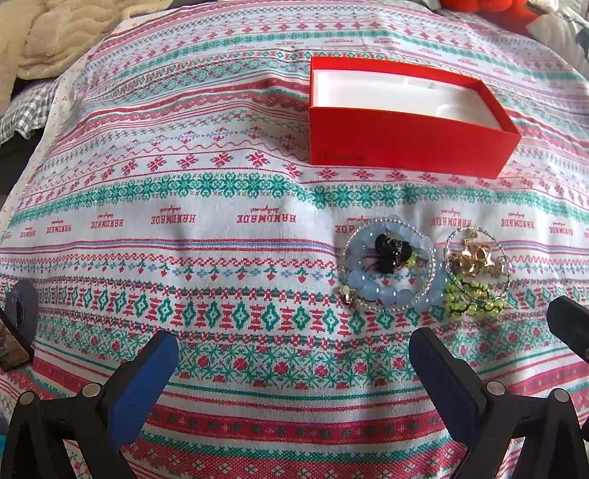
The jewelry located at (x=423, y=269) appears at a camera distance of 0.168 m.
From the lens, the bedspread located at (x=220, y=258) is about 0.179 m away.
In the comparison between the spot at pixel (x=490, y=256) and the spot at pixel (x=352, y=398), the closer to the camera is the spot at pixel (x=352, y=398).
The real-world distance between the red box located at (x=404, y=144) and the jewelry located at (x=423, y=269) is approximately 0.097 m.
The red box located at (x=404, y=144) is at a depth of 0.187 m.
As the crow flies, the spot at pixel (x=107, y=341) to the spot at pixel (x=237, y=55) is 0.347 m.
